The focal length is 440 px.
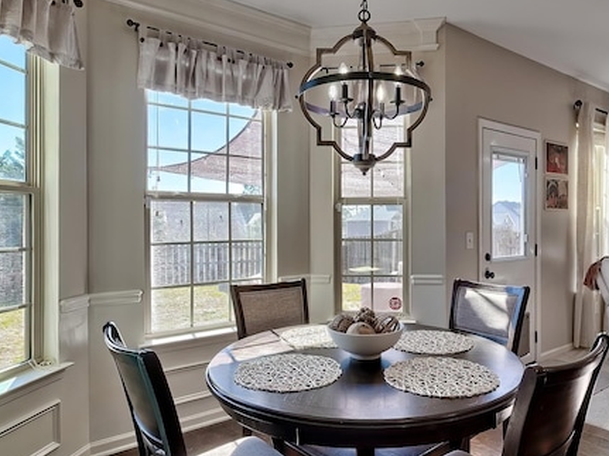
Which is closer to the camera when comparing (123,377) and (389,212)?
(123,377)

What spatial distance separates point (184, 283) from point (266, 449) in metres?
1.53

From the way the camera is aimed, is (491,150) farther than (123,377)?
Yes

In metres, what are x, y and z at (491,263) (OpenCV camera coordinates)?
(1.50, 0.28, 3.41)

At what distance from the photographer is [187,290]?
298 centimetres

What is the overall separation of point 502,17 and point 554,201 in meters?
1.84

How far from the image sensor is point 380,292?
3296mm

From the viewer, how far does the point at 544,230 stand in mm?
3865

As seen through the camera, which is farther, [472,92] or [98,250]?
[472,92]

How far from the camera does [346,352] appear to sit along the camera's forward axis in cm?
175

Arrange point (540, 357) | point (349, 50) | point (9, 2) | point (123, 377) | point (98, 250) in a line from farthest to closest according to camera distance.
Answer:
point (540, 357), point (349, 50), point (98, 250), point (9, 2), point (123, 377)

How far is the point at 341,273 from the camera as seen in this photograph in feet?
10.9

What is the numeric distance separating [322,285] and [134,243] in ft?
4.29

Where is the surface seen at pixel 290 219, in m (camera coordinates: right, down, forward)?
(-0.09, -0.06, 3.27)

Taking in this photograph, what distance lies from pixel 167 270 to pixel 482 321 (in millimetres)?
1921

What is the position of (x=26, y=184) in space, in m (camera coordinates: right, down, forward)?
(-1.37, -0.22, 2.39)

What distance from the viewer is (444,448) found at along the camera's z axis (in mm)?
1952

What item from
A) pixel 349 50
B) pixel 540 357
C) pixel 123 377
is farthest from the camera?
pixel 540 357

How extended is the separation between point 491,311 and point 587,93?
3.39m

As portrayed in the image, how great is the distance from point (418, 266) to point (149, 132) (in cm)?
201

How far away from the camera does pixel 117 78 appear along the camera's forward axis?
2.70 meters

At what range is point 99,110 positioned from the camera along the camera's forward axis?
265 centimetres

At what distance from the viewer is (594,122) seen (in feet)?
14.1
